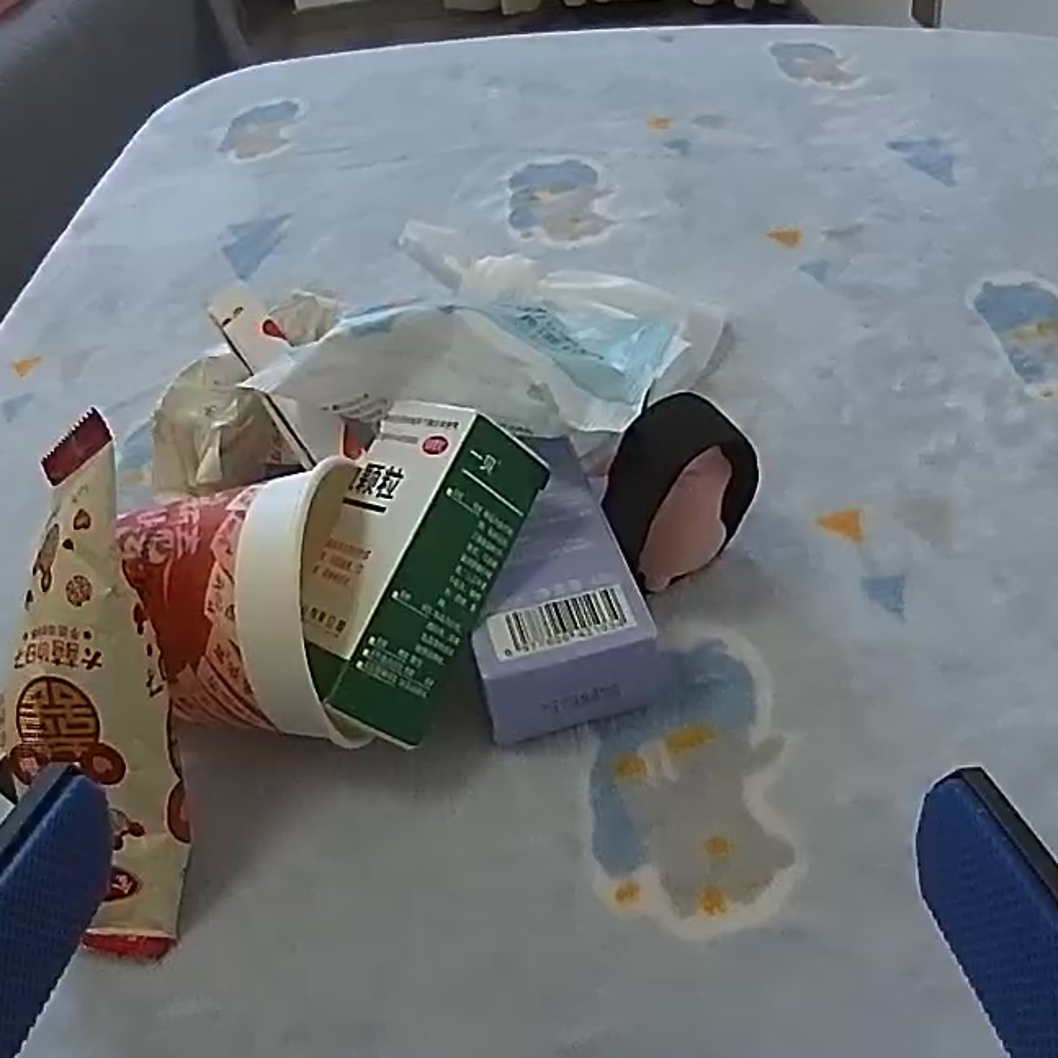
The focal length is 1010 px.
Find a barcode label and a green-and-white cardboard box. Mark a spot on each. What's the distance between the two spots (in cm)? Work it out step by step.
Barcode label: at (594, 612), depth ~ 24.5 cm
Green-and-white cardboard box: at (403, 568), depth ~ 22.8 cm
Difference across the image ~ 4.6 cm
Depth difference = 24.5 - 22.8 = 1.7 cm
Total distance = sqrt(difference across the image**2 + depth difference**2) = sqrt(4.6**2 + 1.7**2) = 4.9 cm
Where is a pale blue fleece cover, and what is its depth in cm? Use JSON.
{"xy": [602, 1040], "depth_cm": 19.8}
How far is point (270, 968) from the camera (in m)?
0.214
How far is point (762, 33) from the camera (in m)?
0.617
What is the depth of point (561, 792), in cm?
24.5
